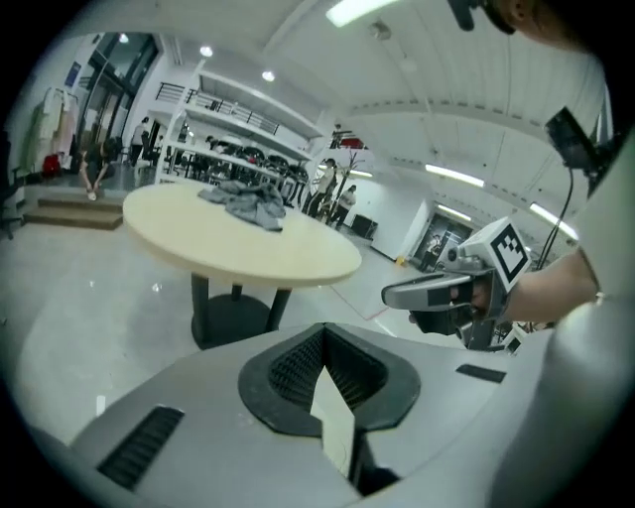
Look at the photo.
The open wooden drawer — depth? No open wooden drawer in view.
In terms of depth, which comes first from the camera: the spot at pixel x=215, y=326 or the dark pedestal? The spot at pixel x=215, y=326.
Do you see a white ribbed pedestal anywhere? Nope.
